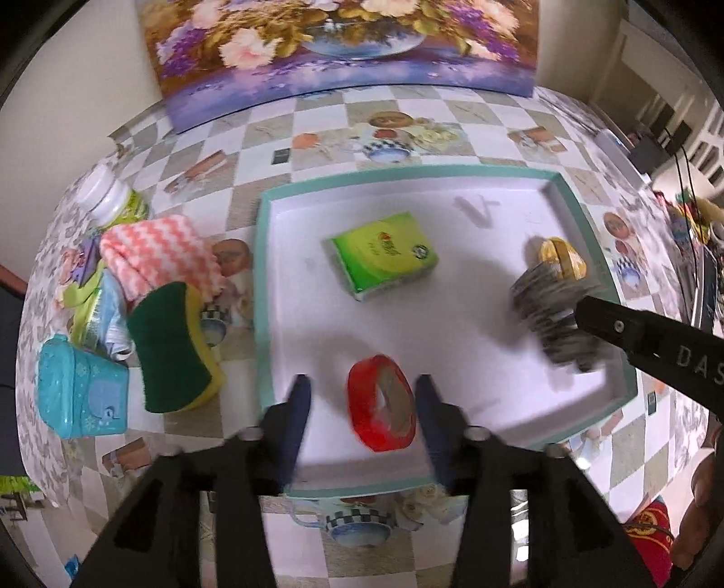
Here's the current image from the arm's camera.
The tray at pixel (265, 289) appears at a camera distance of 0.192 m.
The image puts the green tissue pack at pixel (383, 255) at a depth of 0.189 m.
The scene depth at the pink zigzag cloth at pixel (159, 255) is 0.186 m.
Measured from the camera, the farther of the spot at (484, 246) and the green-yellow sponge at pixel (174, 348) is the spot at (484, 246).
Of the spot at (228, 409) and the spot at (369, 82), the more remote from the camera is the spot at (369, 82).
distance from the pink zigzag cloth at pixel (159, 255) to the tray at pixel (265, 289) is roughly 0.106 m
